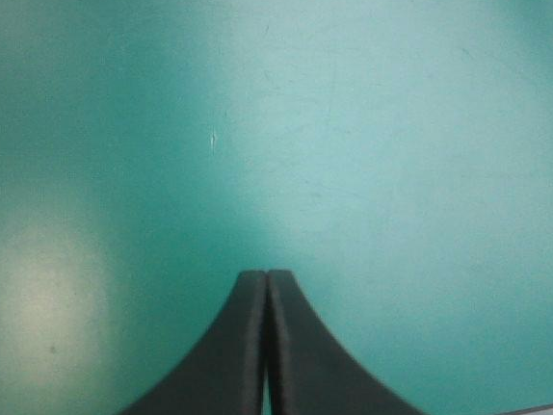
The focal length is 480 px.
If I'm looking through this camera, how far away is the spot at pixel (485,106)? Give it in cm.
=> 26.8 cm
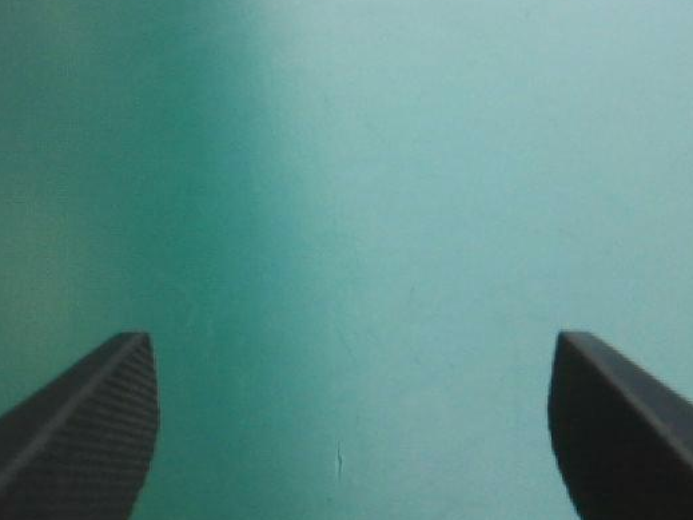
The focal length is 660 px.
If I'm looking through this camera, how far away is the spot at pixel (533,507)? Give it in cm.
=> 23.1 cm
